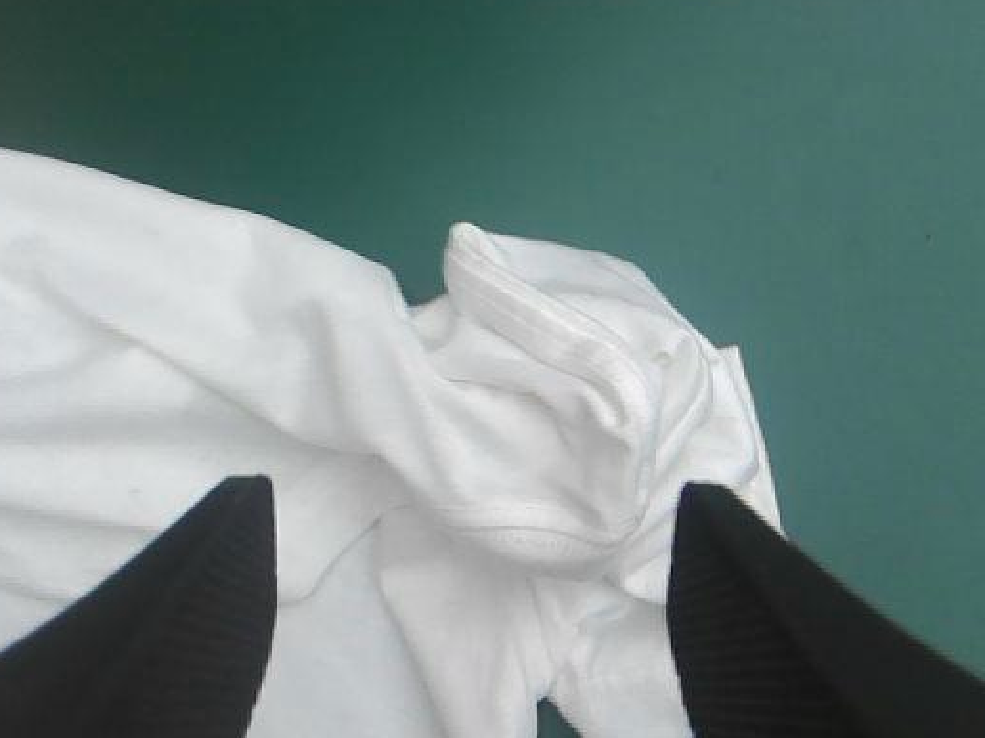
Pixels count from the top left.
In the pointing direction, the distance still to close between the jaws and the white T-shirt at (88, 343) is 19.3 cm.
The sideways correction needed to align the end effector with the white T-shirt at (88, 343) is 12.9 cm to the left.
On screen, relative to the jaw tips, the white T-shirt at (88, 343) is higher.
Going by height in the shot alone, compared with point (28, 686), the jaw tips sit higher.
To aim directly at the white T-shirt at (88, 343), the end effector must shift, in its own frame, down.
